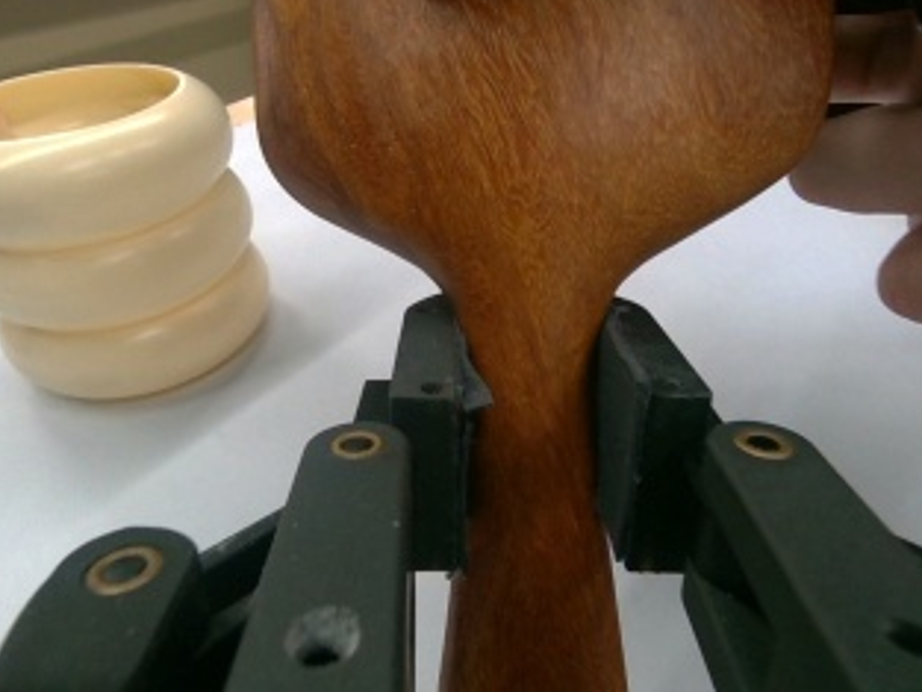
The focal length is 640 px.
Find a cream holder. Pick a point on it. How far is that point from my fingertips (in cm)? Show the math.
Where the fingertips would meet: pixel (514, 350), depth ≈ 11.2 cm
Cream holder: pixel (63, 166), depth ≈ 18.9 cm
Ahead = object depth - fingertip depth = 18.9 - 11.2 = 7.7 cm
Right of the fingertips ≈ -12.7 cm
Down from the fingertips ≈ -5.3 cm
Distance = sqrt(ahead^2 + right^2 + down^2) = sqrt(7.7^2 + (-12.7)^2 + (-5.3)^2) = 15.8 cm
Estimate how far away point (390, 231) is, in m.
0.082
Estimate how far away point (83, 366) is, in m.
0.227
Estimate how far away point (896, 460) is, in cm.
20.7
